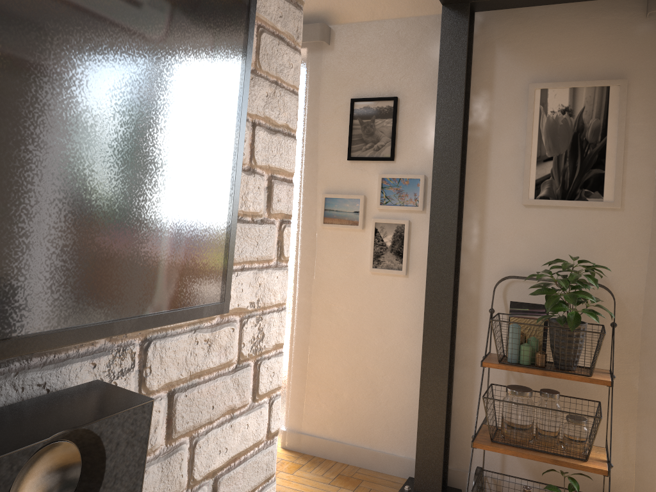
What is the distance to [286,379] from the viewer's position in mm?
3161

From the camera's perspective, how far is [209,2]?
59 centimetres

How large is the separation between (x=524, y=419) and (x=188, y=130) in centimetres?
213

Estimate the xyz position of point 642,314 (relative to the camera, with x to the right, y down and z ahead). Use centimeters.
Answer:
(138, 40, 248)

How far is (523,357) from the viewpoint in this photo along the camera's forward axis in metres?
2.38

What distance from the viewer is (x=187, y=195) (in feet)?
1.92

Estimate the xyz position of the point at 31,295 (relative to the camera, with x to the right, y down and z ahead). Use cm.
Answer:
(-23, 6, 43)

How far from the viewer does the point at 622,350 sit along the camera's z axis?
8.25ft

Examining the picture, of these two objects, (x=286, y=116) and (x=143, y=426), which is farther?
(x=286, y=116)

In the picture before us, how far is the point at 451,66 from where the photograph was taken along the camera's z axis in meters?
2.69

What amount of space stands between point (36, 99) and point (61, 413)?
254mm

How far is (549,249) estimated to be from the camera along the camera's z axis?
265 centimetres

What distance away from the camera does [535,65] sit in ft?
8.85

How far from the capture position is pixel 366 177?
9.96ft

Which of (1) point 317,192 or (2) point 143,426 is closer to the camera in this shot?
(2) point 143,426

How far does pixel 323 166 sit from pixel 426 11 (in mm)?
966

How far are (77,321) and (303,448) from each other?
290 centimetres

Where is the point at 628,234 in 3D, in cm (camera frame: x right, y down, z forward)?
(133, 5, 252)

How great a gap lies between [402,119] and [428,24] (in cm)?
50

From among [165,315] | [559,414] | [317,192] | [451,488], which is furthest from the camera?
[317,192]

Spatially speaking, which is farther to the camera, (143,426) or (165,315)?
(165,315)

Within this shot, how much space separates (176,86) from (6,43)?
0.18 m

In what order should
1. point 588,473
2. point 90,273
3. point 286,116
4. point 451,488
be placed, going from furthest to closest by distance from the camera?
point 451,488
point 588,473
point 286,116
point 90,273
